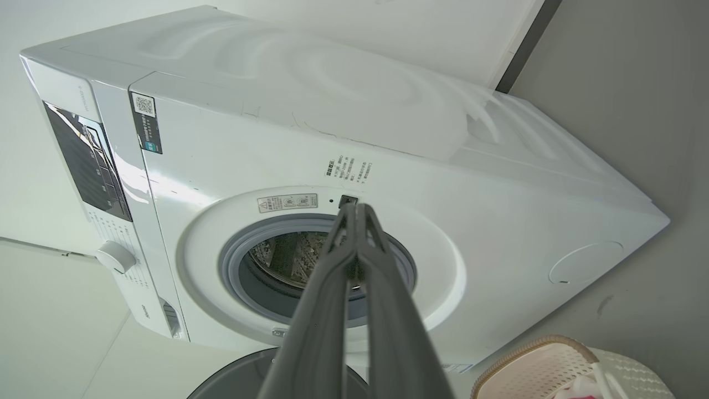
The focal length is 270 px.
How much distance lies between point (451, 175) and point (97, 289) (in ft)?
4.62

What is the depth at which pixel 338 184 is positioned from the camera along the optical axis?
0.32 metres

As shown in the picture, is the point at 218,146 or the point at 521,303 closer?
the point at 218,146

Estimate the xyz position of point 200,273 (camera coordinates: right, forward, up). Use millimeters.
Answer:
(-266, 470, -135)

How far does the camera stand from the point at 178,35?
1.311ft

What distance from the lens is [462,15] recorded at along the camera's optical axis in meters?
0.72

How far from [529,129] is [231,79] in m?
0.54

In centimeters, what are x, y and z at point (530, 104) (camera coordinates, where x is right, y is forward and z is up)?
(48.9, 73.3, 25.2)

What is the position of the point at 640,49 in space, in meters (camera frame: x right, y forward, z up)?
(0.537, 0.472, 0.274)

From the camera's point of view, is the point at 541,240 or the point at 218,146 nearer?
the point at 218,146

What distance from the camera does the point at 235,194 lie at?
33.3 centimetres

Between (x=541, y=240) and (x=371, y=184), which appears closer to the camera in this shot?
(x=371, y=184)

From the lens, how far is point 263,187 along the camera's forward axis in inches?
12.78

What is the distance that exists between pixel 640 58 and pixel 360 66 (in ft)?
1.72

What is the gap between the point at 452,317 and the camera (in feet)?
1.72

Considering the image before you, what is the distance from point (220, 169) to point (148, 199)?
0.12 m

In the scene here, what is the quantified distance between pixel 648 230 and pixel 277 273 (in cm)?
68.9

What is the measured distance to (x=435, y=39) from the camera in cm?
75.7

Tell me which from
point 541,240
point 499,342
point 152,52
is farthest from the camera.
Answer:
point 499,342

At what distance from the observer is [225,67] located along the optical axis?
0.35 meters

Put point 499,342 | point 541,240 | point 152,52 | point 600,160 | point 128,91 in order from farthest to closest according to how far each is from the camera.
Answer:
point 499,342
point 600,160
point 541,240
point 152,52
point 128,91

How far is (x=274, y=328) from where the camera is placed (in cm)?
60.4

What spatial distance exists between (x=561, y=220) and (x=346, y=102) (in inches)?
13.07
